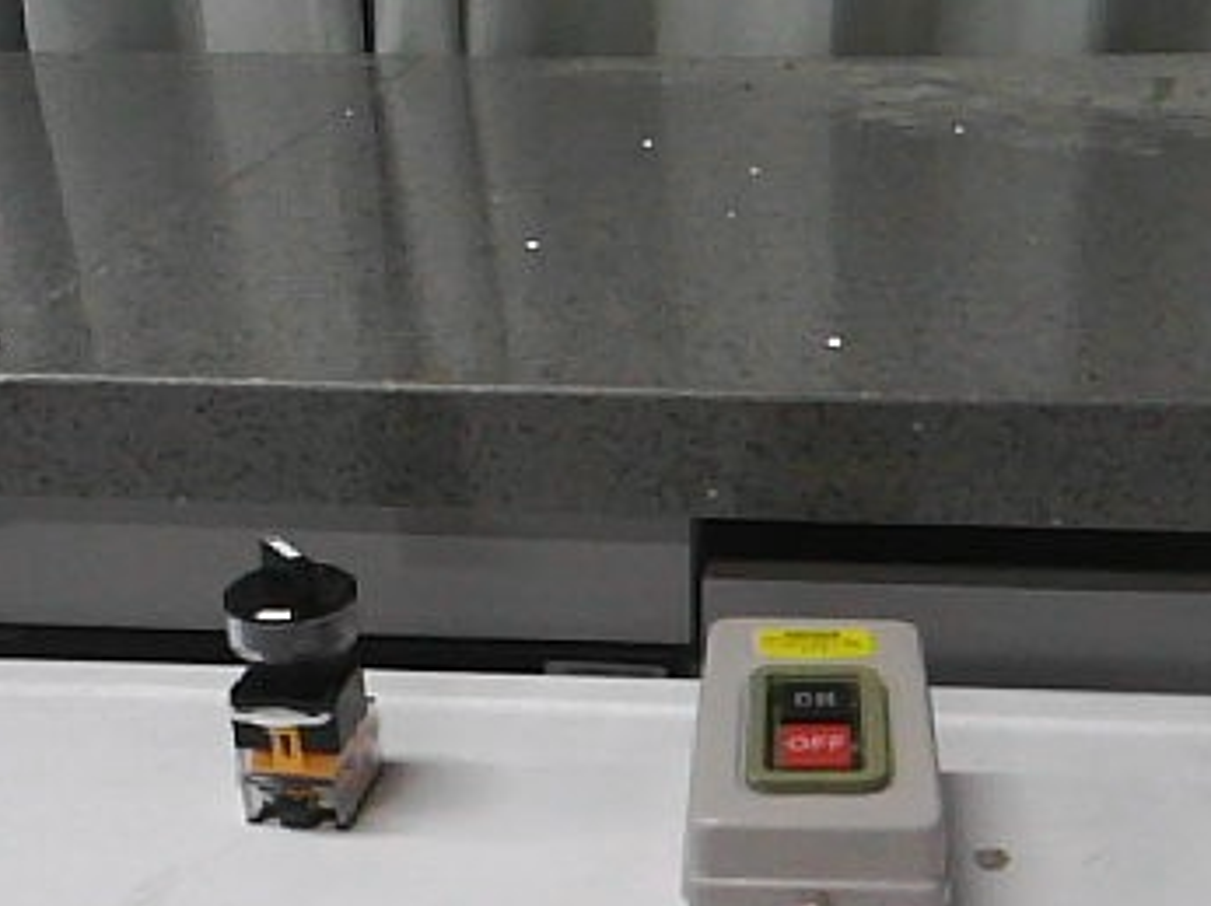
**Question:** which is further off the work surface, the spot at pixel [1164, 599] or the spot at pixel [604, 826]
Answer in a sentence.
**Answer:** Of the spot at pixel [1164, 599] and the spot at pixel [604, 826], the spot at pixel [1164, 599] is higher.

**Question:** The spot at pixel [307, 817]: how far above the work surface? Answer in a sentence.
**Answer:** Relative to the work surface, the height of the spot at pixel [307, 817] is 0.0 inches.

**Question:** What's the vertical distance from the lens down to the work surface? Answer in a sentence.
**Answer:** The camera is 10.1 inches above the work surface.

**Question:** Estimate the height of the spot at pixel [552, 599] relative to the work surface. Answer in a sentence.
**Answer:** The spot at pixel [552, 599] is 0.9 inches above the work surface.

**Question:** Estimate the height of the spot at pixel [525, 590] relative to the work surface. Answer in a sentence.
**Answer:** The spot at pixel [525, 590] is 1.0 inches above the work surface.

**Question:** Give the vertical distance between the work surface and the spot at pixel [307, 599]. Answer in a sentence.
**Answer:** The spot at pixel [307, 599] is 2.5 inches above the work surface.

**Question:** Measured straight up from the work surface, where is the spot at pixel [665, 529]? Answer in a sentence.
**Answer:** Relative to the work surface, the height of the spot at pixel [665, 529] is 1.9 inches.

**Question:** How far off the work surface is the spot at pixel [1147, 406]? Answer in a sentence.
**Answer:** Relative to the work surface, the height of the spot at pixel [1147, 406] is 3.7 inches.

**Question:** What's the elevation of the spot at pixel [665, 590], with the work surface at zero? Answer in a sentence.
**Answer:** The spot at pixel [665, 590] is 1.1 inches above the work surface.

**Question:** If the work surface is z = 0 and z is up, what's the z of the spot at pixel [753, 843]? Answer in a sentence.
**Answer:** Relative to the work surface, the height of the spot at pixel [753, 843] is 1.7 inches.

